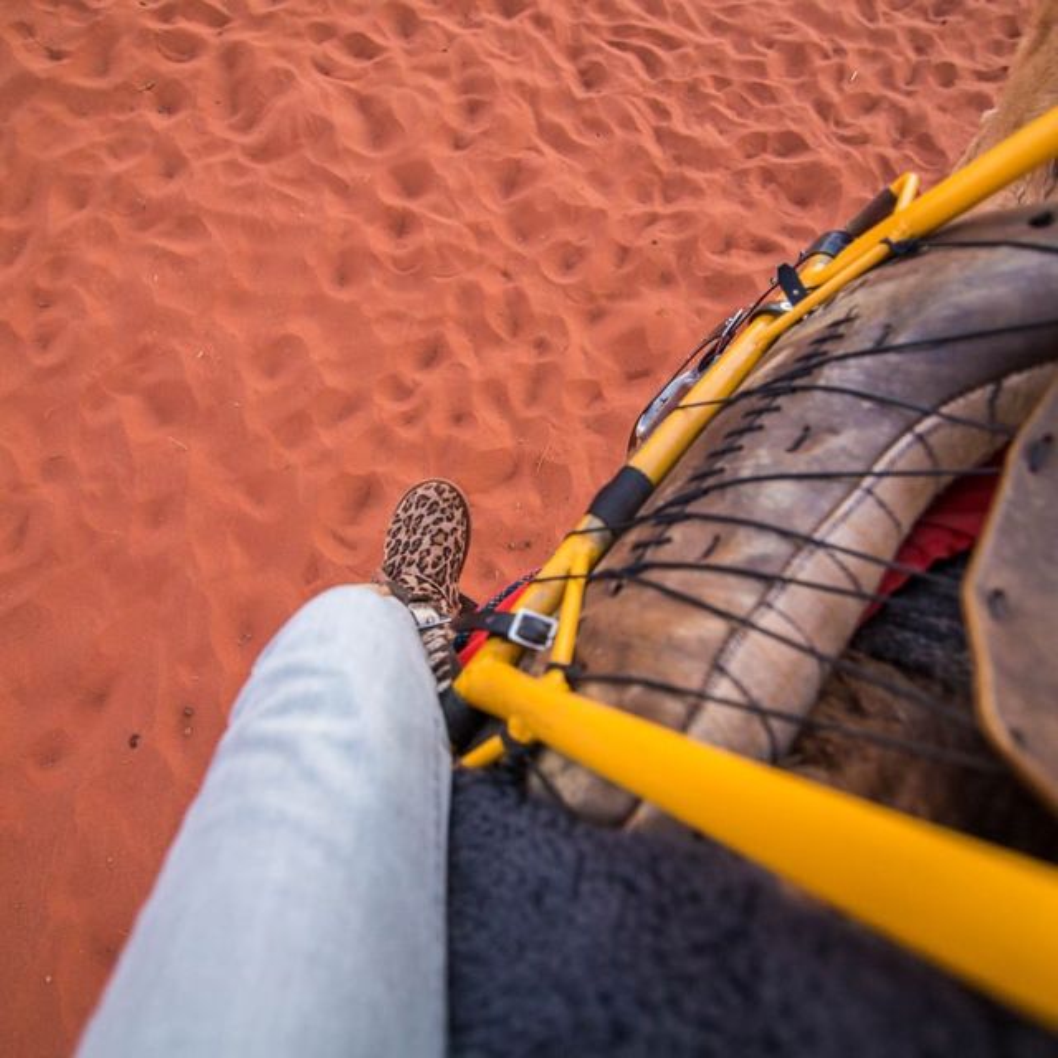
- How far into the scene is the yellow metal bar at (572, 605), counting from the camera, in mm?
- About 787 millimeters
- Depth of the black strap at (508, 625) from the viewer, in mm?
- About 792 millimeters
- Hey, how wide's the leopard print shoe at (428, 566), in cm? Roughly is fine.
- About 12 centimeters
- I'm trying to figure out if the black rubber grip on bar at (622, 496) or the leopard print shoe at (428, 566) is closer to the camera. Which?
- The black rubber grip on bar
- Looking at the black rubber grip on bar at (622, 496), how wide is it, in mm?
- About 36 millimeters
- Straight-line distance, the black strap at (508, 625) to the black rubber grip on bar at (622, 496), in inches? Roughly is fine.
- About 6 inches
